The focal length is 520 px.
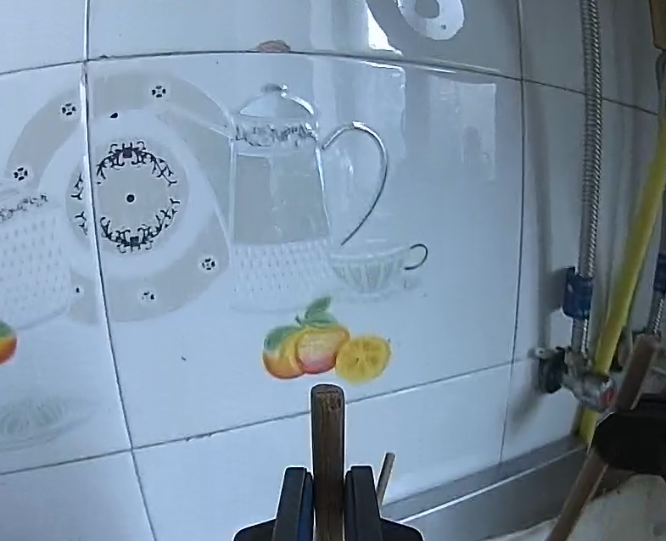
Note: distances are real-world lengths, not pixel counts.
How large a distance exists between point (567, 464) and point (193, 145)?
0.47 m

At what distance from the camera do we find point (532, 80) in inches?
16.17

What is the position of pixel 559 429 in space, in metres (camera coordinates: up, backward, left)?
(-0.167, -0.511, -0.248)

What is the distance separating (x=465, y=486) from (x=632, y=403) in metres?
0.35

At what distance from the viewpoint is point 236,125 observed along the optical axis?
1.036ft

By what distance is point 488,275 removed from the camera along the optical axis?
0.42 meters

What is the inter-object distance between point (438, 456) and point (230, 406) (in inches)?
8.03

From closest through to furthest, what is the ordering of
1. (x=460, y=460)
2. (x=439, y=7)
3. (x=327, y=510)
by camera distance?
1. (x=327, y=510)
2. (x=439, y=7)
3. (x=460, y=460)

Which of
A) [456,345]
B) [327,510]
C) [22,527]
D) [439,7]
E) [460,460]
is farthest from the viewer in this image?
[460,460]

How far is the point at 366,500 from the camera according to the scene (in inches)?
4.00

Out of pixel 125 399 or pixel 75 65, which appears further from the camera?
pixel 125 399

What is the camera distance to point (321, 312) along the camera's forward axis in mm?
364

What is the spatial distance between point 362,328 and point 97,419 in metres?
0.20

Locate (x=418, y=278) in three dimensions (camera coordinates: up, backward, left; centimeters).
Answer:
(-0.6, -39.4, -6.5)

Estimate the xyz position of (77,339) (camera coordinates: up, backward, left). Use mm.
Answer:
(-39, -295, 158)

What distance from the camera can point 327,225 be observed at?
13.97 inches

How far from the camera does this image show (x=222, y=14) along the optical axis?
0.30m

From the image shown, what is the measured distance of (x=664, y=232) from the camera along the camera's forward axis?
472 mm

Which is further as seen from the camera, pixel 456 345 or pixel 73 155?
pixel 456 345

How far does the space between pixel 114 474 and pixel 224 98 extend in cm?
25.9

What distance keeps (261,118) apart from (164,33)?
3.31 inches

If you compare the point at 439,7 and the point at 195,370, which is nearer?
the point at 195,370

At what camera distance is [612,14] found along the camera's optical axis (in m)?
0.45
